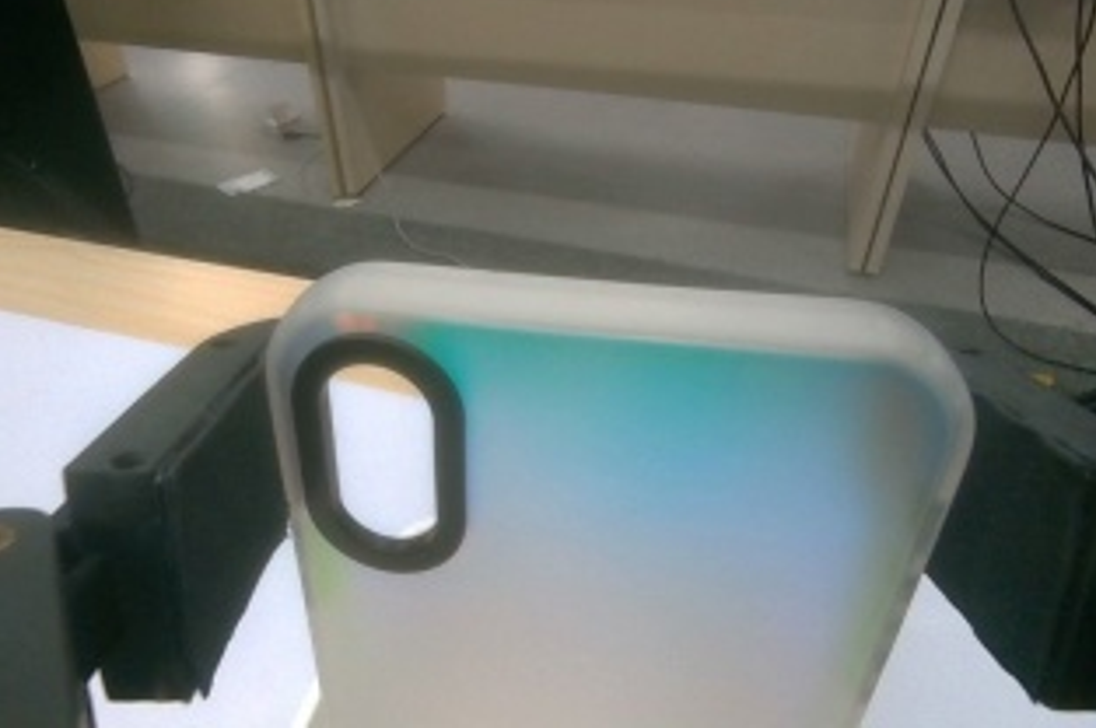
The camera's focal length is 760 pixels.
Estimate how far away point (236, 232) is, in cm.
172.7
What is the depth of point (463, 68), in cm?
158.6
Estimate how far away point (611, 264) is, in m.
1.593
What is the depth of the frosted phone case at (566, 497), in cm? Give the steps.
Actual size ≈ 6.7 cm
Opposite edges: (292, 497), (947, 497)
Apparent size = 947 - 292 = 655 px
Depth = focal length · actual size / apparent size = 760 · 6.7 / 655 = 7.8 cm
